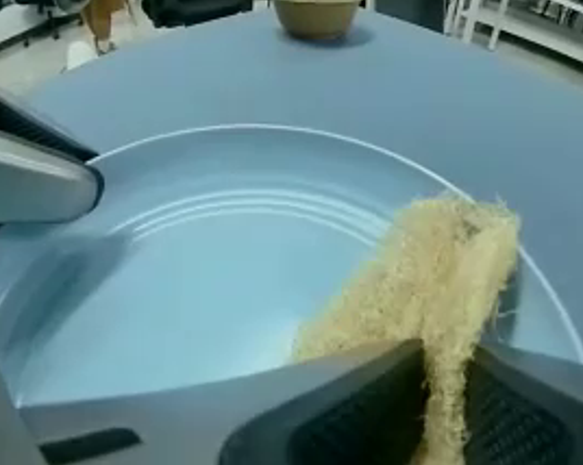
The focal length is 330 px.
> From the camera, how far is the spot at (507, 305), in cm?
10.7 centimetres
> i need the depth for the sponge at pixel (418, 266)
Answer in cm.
11.5 centimetres
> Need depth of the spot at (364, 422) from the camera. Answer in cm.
8.3 centimetres
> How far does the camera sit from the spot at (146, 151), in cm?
17.5 centimetres
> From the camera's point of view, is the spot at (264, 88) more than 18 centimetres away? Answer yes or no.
yes
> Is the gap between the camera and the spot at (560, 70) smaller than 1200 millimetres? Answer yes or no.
no
